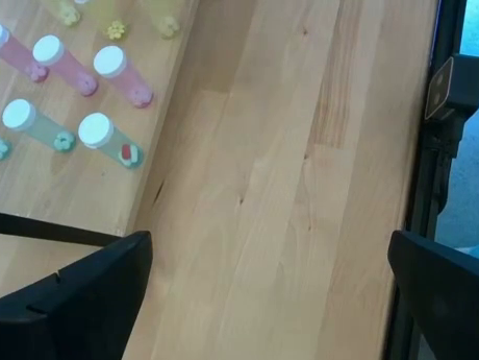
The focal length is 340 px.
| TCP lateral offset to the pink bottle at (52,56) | left by 171 mm |
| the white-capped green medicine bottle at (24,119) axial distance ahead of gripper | 182 mm |
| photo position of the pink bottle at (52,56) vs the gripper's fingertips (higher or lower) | higher |
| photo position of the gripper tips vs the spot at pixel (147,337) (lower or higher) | higher |
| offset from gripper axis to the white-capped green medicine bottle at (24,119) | left by 186 mm, up by 17 mm |
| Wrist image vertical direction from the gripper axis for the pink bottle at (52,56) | up |
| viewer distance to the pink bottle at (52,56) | 289 mm |
